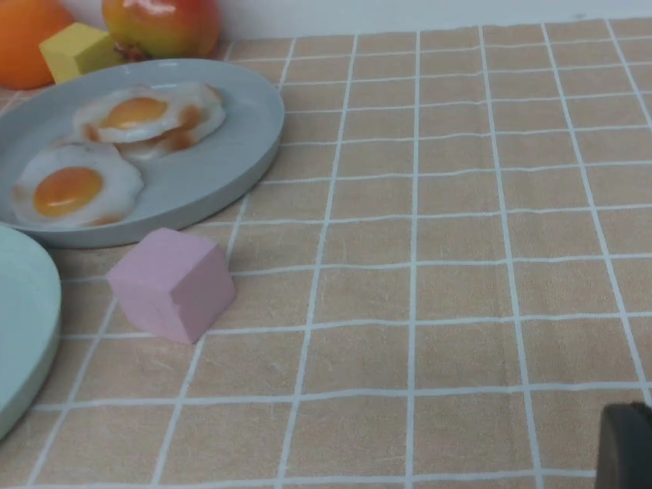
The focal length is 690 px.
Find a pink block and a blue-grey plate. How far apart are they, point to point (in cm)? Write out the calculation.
Pink block: at (172, 285), depth ≈ 29.4 cm
Blue-grey plate: at (203, 177), depth ≈ 40.6 cm
Difference in the image plane ≈ 6.8 cm
Depth difference = 40.6 - 29.4 = 11.2 cm
Distance = √(difference in the image plane² + depth difference²) = √(6.8² + 11.2²) = 13.1 cm
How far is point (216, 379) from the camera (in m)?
0.298
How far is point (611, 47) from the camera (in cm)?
50.5
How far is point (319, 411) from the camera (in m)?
0.283
